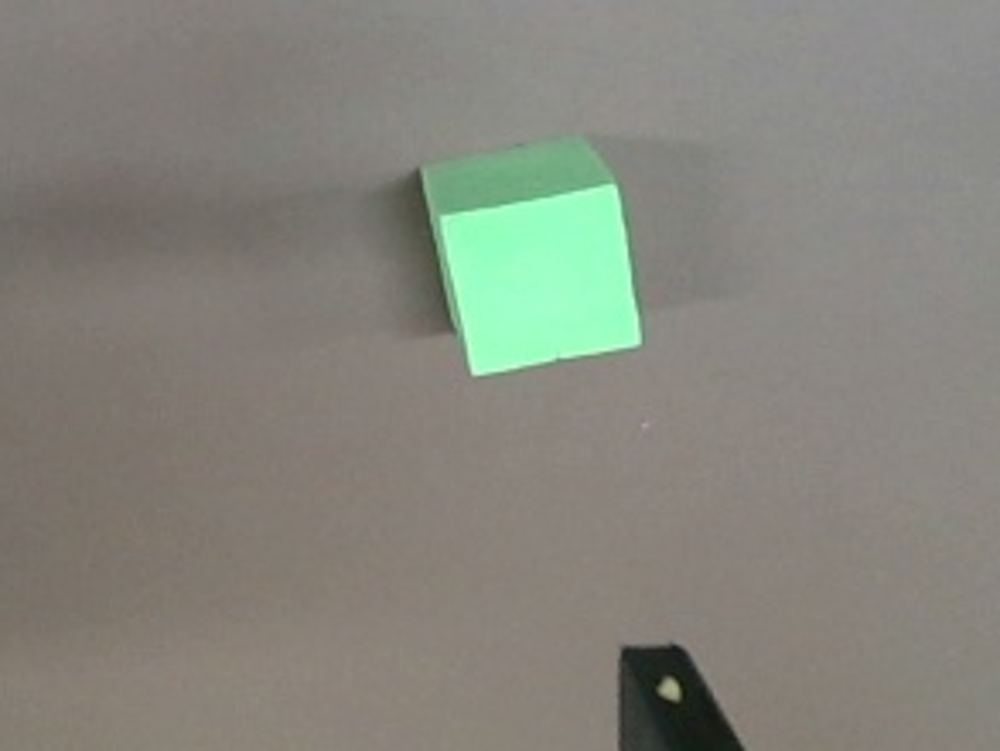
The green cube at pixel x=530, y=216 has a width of 6 cm.
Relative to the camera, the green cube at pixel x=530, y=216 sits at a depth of 43 cm.
